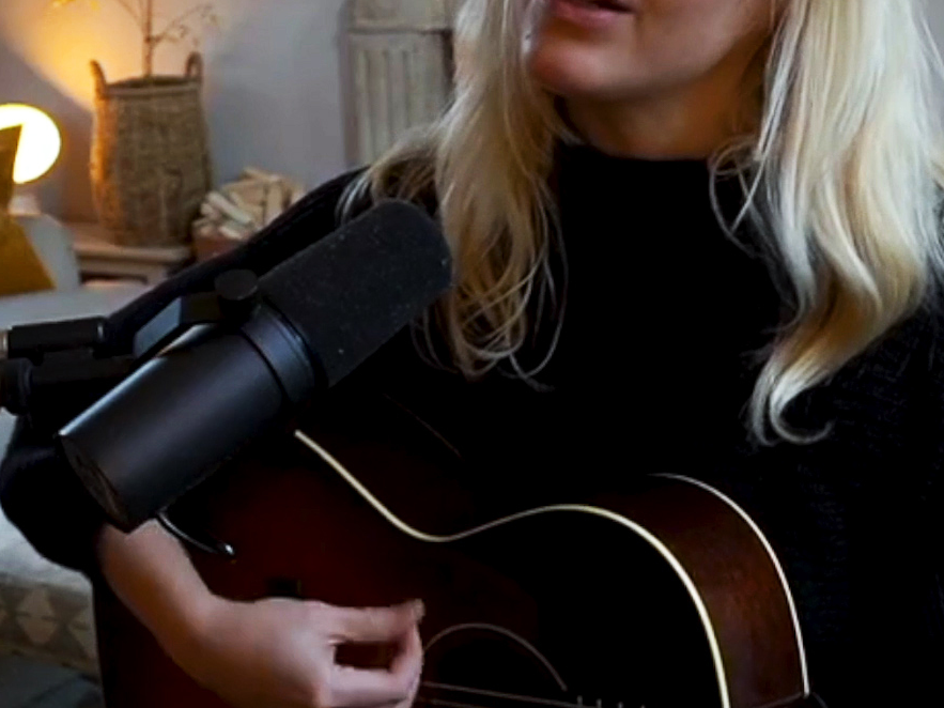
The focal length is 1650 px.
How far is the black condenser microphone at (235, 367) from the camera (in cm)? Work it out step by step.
Edges: (84, 488), (438, 228)
Actual size parallel to the image plane ≈ 16.2 cm
Apparent size = sqrt((438 - 84)^2 + (488 - 228)^2) = 439 px
Distance = focal length * actual size / apparent size = 1650 * 16.2 / 439 = 60.9 cm
